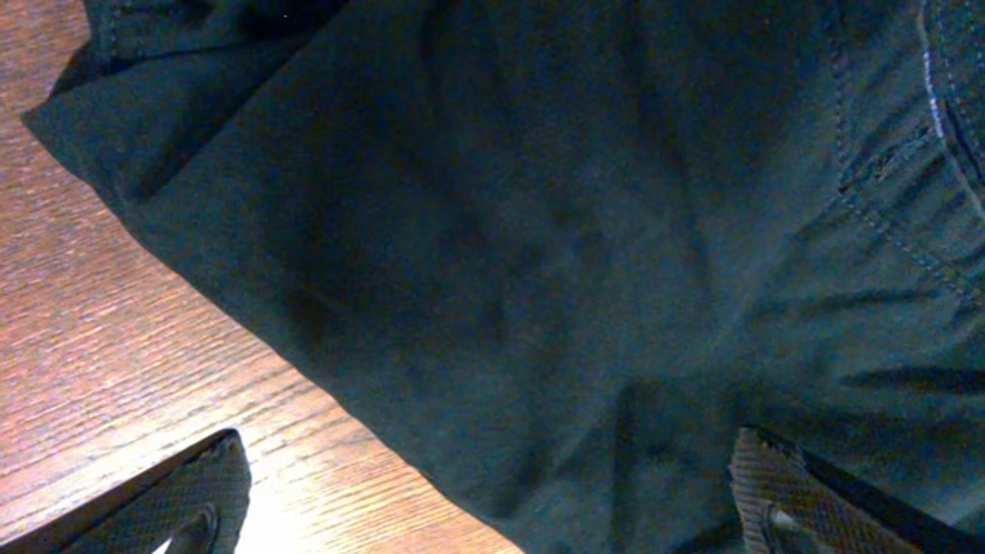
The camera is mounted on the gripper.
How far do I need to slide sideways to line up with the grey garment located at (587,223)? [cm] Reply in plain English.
The left/right gap between the gripper fingers and the grey garment located at (587,223) measures 2.8 cm to the right.

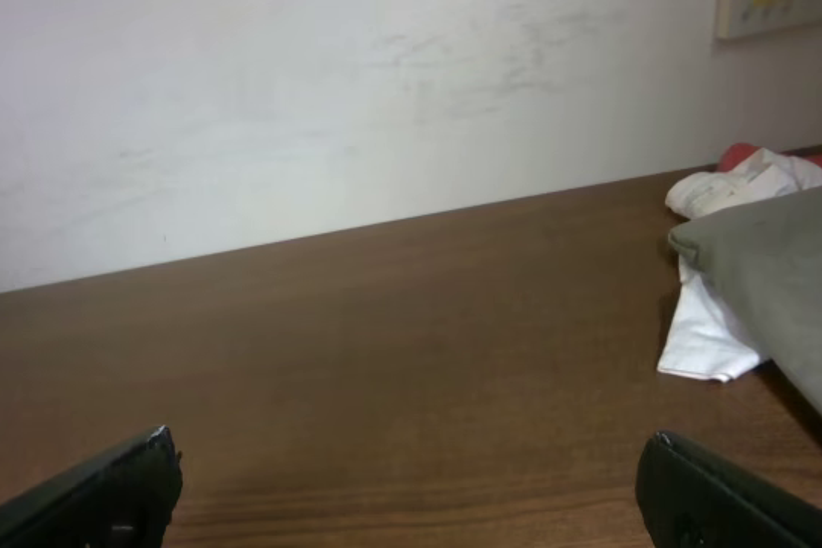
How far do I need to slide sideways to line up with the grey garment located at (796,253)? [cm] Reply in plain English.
The left/right gap between the gripper fingers and the grey garment located at (796,253) measures 27.9 cm to the right.

